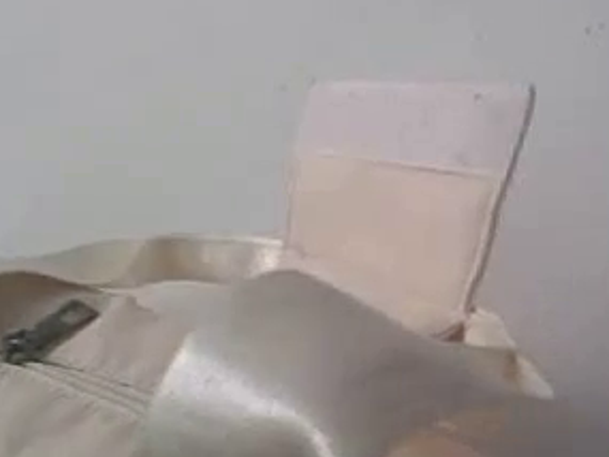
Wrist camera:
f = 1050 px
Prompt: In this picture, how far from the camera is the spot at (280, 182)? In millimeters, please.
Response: 415

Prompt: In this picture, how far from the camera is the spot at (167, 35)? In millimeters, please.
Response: 474

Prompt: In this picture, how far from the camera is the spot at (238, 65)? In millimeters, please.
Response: 452

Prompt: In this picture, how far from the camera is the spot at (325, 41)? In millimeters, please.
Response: 442

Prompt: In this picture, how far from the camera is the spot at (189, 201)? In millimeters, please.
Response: 426

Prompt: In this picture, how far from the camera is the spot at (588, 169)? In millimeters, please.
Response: 374

